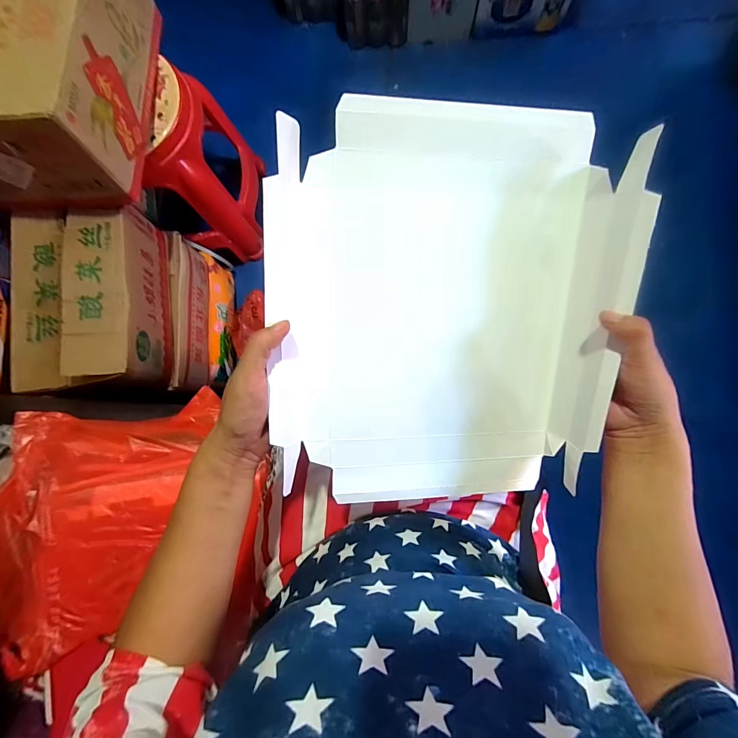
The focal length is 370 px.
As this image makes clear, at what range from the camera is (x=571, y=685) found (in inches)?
8.99

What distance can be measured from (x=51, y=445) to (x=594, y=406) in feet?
2.34

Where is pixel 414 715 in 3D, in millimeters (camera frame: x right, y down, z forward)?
(26, 193, 205)

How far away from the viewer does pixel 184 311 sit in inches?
35.15

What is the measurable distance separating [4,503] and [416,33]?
1.59 metres

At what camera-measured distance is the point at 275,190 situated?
0.982 ft

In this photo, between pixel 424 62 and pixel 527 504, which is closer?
pixel 527 504

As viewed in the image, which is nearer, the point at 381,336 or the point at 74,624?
the point at 381,336

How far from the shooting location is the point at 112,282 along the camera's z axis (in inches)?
27.69

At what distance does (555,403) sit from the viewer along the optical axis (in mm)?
388

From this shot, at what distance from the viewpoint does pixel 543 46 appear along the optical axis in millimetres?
1223

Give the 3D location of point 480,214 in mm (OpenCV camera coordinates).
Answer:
(103, -142, 340)

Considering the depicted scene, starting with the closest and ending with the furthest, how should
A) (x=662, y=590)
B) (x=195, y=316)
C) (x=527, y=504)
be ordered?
(x=662, y=590), (x=527, y=504), (x=195, y=316)

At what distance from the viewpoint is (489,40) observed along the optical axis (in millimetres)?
1220

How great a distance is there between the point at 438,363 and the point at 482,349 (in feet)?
0.15

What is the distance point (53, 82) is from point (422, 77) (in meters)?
1.19

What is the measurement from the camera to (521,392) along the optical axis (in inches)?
15.09

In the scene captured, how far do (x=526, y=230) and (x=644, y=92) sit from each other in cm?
126.5

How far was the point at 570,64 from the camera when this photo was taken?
1225 mm

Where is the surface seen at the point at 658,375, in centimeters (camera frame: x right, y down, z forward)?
(24.5, 0.5, 31.1)

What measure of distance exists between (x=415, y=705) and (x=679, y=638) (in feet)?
0.75

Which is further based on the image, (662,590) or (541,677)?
(662,590)

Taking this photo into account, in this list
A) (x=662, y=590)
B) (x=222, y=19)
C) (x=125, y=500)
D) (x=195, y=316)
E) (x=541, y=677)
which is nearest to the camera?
(x=541, y=677)
